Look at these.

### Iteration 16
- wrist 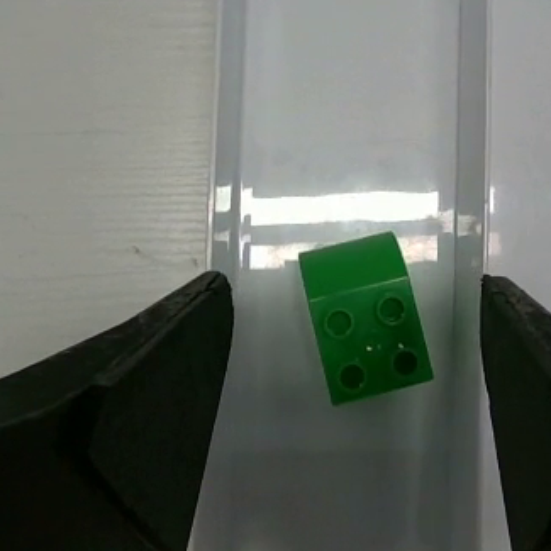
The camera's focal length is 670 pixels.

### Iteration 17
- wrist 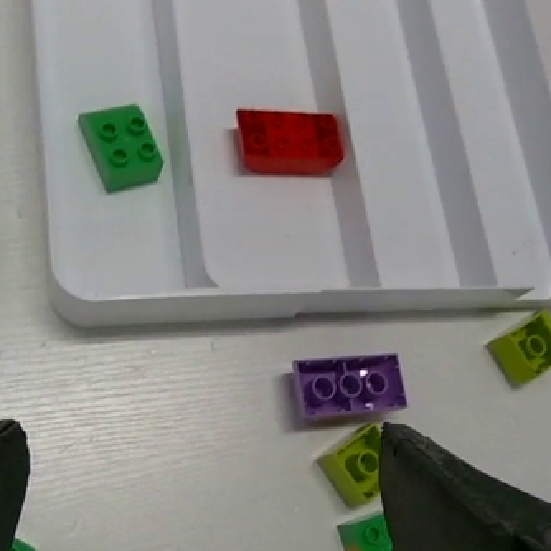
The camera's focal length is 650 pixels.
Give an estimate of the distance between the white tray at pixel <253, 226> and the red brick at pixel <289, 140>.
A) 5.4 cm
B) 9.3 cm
A)

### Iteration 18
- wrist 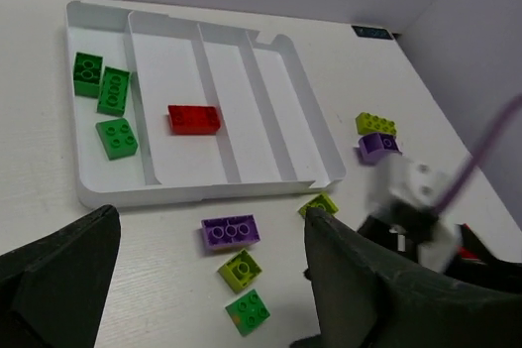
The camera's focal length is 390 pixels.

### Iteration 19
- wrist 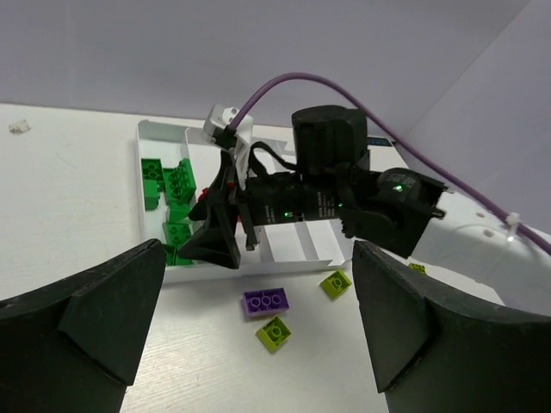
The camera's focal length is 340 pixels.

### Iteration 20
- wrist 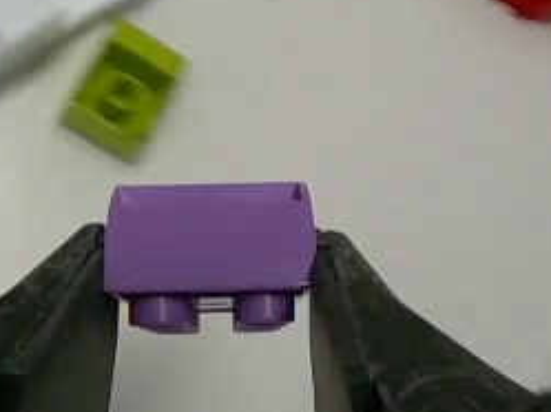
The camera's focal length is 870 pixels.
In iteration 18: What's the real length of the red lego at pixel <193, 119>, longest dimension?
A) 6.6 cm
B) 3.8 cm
A)
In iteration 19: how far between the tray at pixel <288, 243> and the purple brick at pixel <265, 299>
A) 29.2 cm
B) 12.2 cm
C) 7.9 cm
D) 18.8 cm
B)
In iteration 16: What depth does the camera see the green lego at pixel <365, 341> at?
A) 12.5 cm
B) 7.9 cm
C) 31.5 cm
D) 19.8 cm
D)
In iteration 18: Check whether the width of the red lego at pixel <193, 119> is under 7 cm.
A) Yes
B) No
A)
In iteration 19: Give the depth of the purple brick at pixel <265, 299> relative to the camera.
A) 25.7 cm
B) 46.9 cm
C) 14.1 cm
B)
